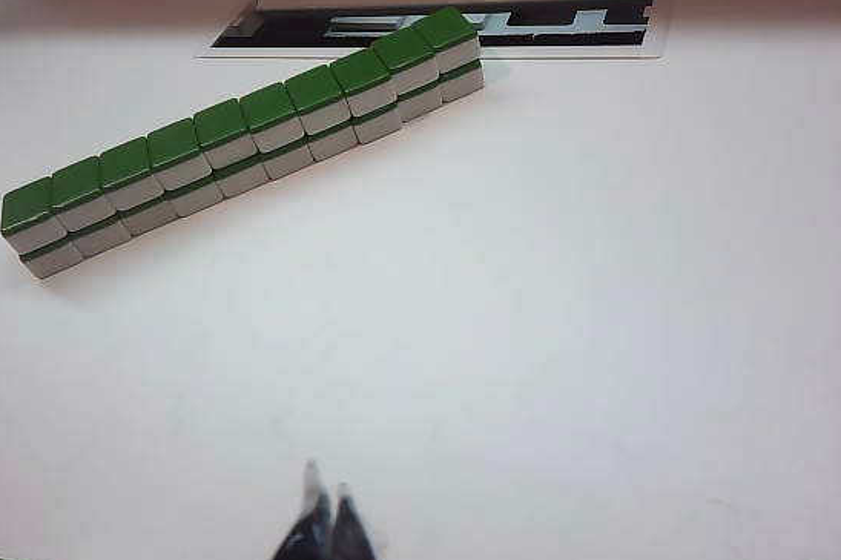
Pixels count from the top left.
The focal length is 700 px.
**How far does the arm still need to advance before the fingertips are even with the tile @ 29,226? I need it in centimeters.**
30.5 centimetres

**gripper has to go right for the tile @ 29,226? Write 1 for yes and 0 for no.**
0

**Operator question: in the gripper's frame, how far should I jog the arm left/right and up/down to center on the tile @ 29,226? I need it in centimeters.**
22.5 centimetres left, 14.7 centimetres down

